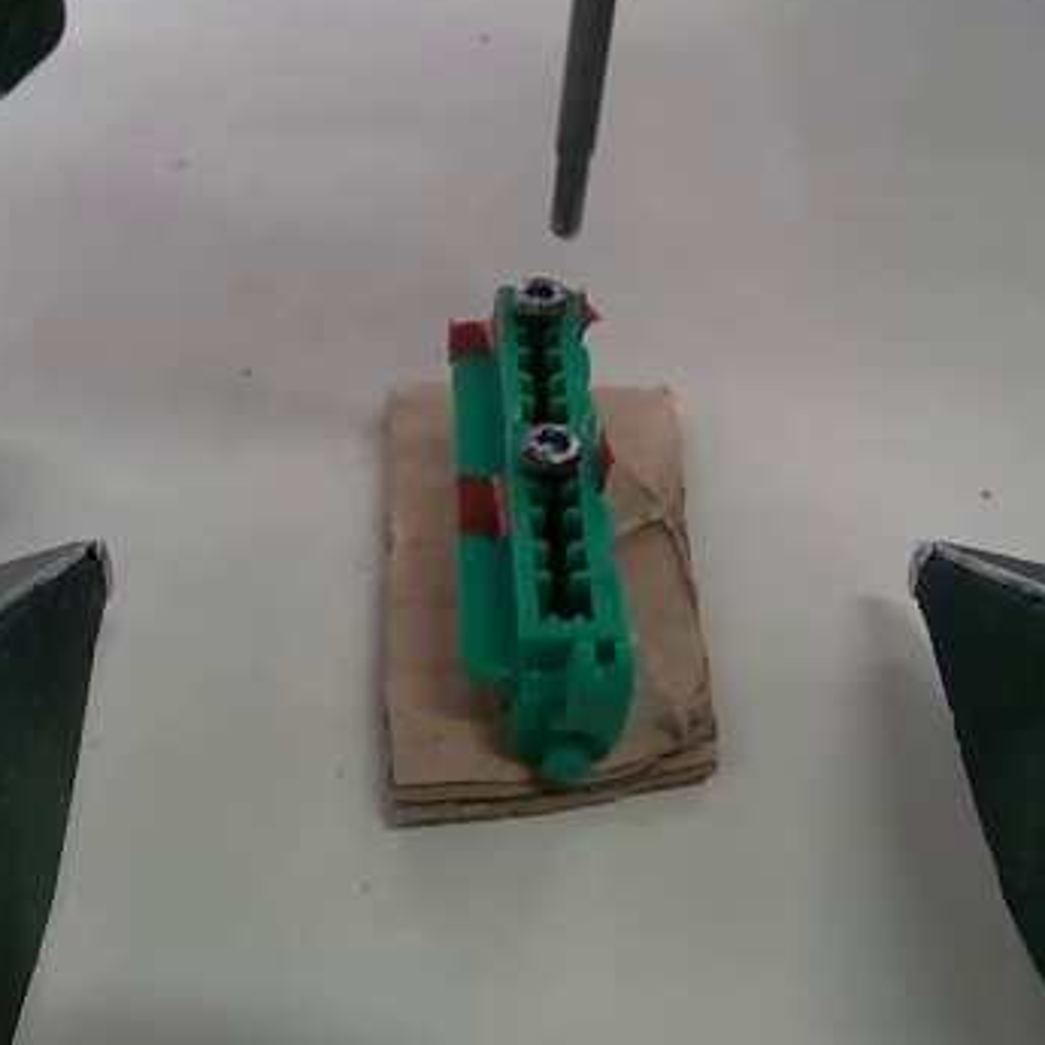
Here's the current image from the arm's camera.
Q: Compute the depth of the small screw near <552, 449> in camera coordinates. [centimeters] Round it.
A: About 10 cm.
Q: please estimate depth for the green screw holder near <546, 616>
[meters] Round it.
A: That's 0.09 m.
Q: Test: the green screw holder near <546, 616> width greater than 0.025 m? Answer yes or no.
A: No.
